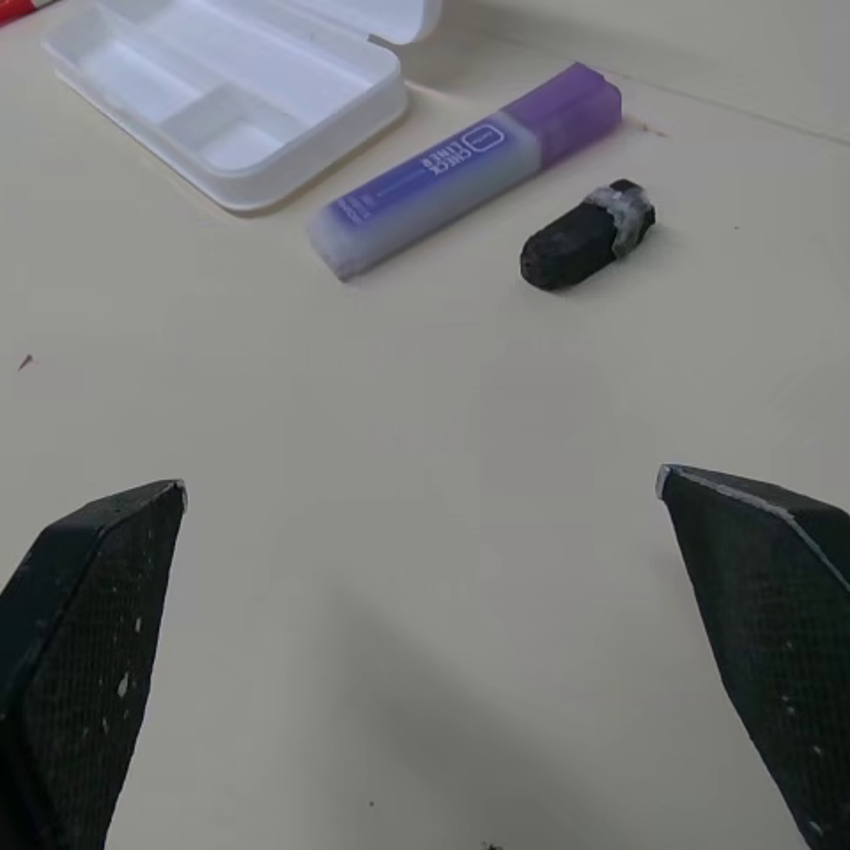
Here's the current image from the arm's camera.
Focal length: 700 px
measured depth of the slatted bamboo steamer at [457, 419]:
Can't see any slatted bamboo steamer.
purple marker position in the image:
[466, 165]
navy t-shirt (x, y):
Navy t-shirt not found.
